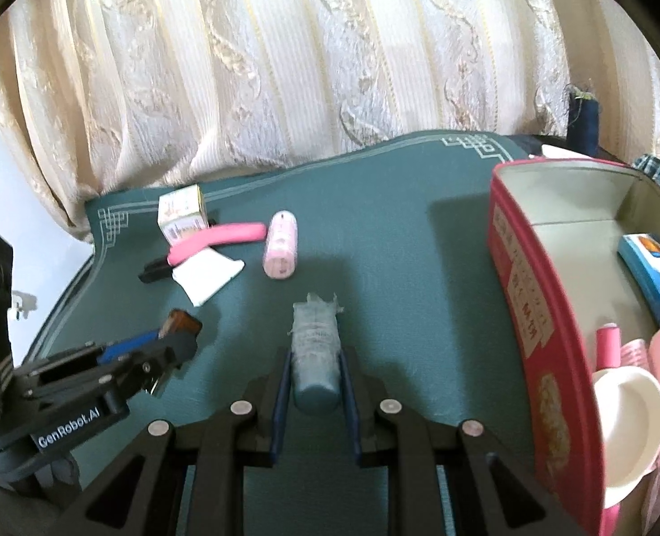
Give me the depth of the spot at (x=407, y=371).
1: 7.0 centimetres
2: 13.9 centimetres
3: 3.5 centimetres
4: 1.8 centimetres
2: 13.9 centimetres

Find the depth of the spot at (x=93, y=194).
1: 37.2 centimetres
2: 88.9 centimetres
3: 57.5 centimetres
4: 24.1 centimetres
1: 37.2 centimetres

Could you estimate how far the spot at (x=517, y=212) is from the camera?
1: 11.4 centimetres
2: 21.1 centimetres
1: 11.4 centimetres

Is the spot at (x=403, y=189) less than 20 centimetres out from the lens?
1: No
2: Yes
1: No

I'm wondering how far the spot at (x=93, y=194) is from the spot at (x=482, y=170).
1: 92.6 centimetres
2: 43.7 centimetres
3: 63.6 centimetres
3: 63.6 centimetres

